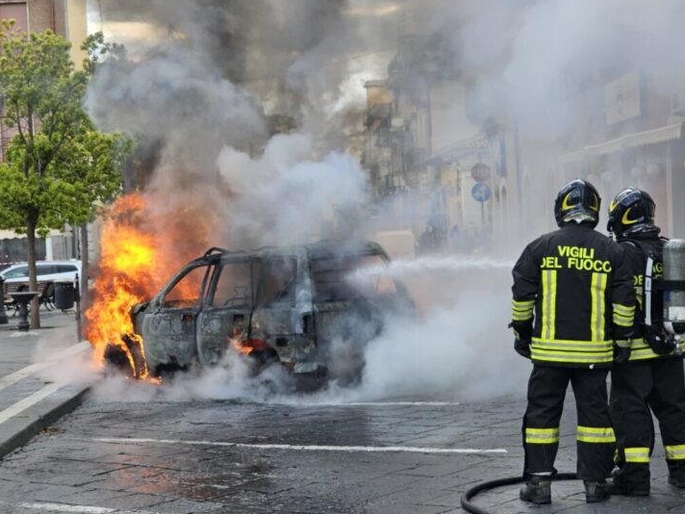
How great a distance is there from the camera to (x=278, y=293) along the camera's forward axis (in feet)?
32.7

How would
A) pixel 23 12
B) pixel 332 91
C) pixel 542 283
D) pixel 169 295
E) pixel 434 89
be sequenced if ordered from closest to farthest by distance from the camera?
pixel 542 283 < pixel 169 295 < pixel 332 91 < pixel 434 89 < pixel 23 12

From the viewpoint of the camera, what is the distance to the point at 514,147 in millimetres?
25318

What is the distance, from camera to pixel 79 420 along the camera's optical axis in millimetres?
9691

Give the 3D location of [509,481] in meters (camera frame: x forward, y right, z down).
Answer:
(6.06, 0.88, 1.19)

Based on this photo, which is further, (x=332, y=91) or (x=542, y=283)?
(x=332, y=91)

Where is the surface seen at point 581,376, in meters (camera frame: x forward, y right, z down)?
(5.68, 1.18, 0.59)

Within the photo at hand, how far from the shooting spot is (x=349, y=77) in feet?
47.8

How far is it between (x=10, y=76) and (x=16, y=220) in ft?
8.51

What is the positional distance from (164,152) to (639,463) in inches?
408

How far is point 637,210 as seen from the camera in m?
6.08

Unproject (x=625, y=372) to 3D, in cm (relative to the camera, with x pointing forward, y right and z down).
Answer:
(590, 146, 59)

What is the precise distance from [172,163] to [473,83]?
527 cm

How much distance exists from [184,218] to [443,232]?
31.6ft

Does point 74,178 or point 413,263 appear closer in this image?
point 413,263

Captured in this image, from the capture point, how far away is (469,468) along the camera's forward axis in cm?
662

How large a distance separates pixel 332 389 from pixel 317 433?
1.85m

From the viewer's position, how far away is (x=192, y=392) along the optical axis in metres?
10.6

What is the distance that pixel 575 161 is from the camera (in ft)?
76.7

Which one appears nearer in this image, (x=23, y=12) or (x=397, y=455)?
(x=397, y=455)

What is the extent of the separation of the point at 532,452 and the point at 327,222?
860 cm

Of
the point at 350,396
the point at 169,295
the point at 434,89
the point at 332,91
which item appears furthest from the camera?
the point at 434,89

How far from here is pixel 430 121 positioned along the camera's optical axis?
66.6 feet
